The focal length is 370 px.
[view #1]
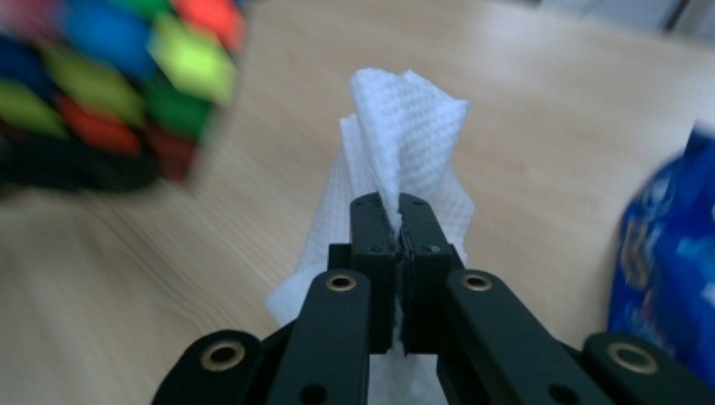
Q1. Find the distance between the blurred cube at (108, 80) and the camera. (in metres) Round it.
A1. Around 0.09 m

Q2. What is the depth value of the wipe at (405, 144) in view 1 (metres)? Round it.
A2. Around 0.12 m

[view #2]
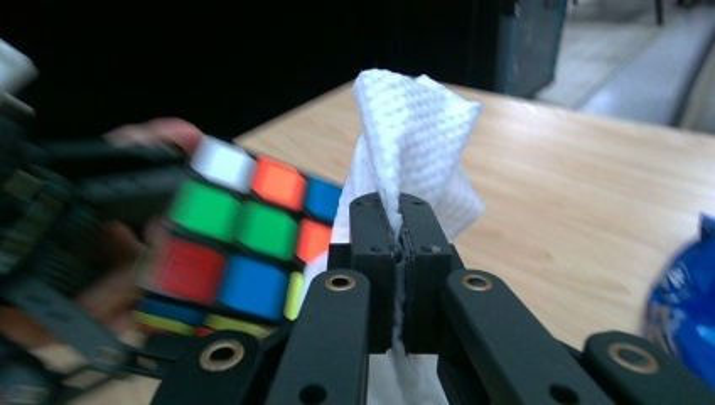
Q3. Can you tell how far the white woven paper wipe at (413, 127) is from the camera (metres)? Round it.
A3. Around 0.12 m

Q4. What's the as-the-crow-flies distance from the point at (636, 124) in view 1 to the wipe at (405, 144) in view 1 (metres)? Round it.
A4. Around 0.24 m

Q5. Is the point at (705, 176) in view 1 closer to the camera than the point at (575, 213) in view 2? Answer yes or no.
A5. Yes

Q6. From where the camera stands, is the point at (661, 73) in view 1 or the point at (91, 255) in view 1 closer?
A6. The point at (91, 255) in view 1

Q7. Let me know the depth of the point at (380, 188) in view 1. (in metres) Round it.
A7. Around 0.10 m

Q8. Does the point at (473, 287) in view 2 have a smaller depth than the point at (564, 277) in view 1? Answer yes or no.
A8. Yes

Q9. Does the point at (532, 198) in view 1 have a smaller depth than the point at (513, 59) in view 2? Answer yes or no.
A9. Yes

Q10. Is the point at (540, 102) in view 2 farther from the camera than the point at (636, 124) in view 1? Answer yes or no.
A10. Yes

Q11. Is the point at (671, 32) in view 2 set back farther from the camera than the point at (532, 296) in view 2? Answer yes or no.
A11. Yes

